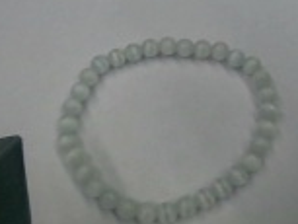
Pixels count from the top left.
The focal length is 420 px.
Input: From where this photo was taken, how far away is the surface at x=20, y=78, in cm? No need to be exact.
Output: 15 cm.
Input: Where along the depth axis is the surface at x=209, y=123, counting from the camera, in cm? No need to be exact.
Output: 13 cm.
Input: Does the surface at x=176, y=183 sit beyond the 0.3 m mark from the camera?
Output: Nope.
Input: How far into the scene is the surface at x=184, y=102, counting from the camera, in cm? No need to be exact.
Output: 13 cm.
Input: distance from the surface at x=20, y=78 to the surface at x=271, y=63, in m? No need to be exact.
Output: 0.08 m.
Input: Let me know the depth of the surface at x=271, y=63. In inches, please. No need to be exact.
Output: 5 in.
